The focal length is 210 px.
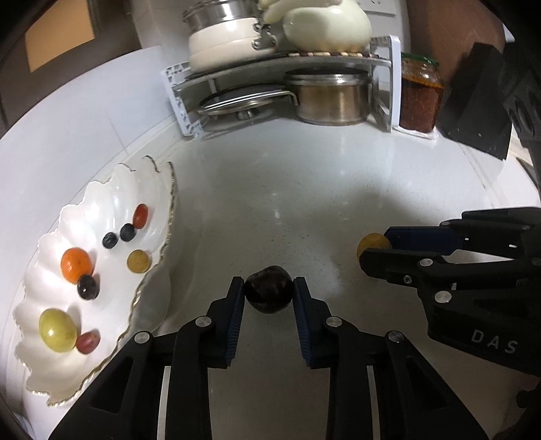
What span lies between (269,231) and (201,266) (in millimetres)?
69

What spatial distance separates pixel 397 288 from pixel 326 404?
95 mm

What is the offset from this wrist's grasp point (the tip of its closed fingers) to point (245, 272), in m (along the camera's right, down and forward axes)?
(-0.018, 0.000, 0.034)

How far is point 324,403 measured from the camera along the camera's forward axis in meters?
0.090

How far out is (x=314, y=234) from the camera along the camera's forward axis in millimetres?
176

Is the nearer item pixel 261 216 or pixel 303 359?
pixel 303 359

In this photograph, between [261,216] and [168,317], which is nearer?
[168,317]

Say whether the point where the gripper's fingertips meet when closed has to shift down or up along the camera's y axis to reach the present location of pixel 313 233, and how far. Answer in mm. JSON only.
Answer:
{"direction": "up", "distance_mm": 31}

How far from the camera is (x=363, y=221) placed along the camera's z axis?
0.174 m

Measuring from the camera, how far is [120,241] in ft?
0.685

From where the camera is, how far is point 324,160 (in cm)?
24.8

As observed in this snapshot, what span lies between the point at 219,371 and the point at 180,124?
413 millimetres

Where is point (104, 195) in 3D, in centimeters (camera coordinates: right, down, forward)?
(-22.4, -4.6, 21.9)

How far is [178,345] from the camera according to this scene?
6.3 cm

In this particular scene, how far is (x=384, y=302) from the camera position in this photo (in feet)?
0.408

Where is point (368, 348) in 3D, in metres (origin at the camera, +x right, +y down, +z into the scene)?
(0.038, 0.046, 0.064)

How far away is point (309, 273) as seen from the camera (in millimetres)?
153

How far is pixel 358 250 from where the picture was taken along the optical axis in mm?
132

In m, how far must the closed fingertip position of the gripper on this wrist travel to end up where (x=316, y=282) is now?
0.040

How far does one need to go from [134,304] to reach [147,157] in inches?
6.98

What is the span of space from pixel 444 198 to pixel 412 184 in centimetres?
4.5

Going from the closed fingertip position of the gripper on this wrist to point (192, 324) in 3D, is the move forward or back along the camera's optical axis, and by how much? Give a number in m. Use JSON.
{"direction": "back", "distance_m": 0.055}

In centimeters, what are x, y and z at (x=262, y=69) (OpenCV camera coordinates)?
(-1.3, -41.6, 42.3)

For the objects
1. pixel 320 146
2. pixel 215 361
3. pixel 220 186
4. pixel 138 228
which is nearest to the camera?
pixel 215 361

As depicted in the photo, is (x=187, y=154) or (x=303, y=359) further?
(x=187, y=154)

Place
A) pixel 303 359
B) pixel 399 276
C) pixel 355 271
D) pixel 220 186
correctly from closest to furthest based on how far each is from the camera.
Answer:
pixel 399 276 < pixel 303 359 < pixel 355 271 < pixel 220 186

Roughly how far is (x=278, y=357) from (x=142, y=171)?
0.757ft
